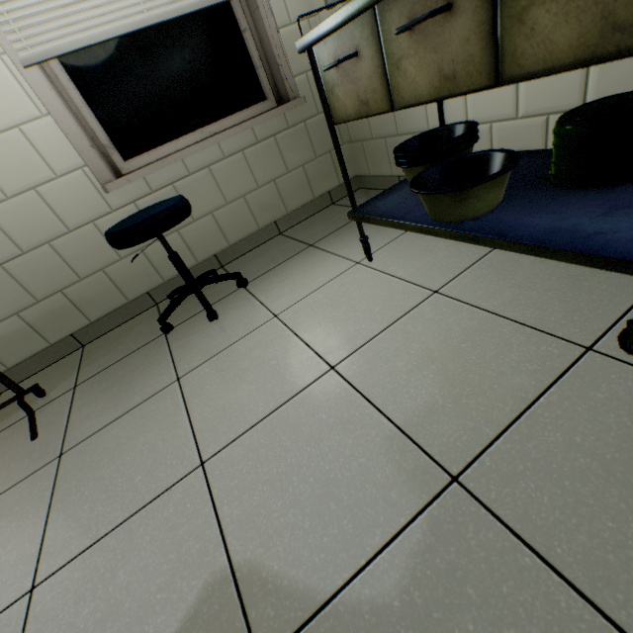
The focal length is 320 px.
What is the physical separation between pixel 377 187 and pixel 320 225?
562 mm

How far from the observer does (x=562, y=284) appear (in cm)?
102

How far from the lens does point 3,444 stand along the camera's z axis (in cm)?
144

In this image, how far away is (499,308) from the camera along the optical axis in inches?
40.7

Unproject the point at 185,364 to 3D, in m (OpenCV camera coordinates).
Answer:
(-0.59, 0.22, 1.43)

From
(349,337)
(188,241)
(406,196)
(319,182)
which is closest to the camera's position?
(349,337)

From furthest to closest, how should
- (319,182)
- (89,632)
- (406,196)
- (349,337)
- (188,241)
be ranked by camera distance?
(319,182)
(188,241)
(406,196)
(349,337)
(89,632)

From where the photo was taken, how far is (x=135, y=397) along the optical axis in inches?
53.7

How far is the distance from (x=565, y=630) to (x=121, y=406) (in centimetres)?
149

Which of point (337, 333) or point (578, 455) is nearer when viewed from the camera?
point (578, 455)

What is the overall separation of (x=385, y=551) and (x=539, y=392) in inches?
20.4

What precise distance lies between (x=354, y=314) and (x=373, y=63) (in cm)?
81

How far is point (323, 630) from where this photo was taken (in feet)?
1.88

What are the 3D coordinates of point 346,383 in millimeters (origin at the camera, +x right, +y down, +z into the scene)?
(96, 213, 1012)

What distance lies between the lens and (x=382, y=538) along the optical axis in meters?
0.65

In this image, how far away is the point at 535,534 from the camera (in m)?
0.57

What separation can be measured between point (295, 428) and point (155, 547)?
450mm

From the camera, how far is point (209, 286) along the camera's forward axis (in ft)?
6.79

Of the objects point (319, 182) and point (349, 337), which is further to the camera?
point (319, 182)

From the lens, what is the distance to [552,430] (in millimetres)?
698

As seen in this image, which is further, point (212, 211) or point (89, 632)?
point (212, 211)

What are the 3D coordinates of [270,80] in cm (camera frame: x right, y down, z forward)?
(-30, -156, 209)

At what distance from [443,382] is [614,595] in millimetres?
482
